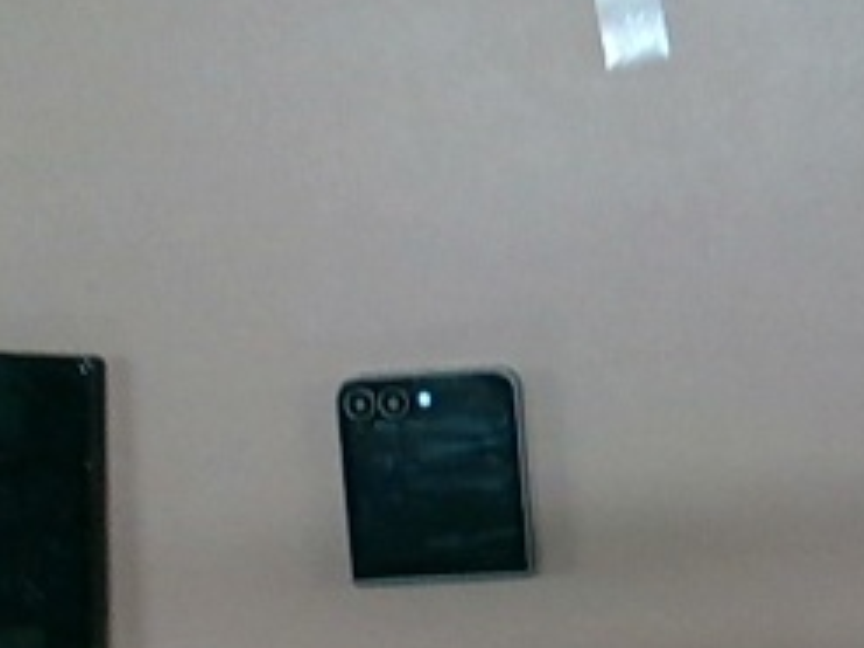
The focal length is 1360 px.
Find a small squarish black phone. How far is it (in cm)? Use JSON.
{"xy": [432, 443], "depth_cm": 53.8}
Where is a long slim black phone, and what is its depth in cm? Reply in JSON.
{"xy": [12, 425], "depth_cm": 54.4}
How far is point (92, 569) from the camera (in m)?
0.553
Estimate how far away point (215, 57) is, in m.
0.519
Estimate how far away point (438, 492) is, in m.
0.541
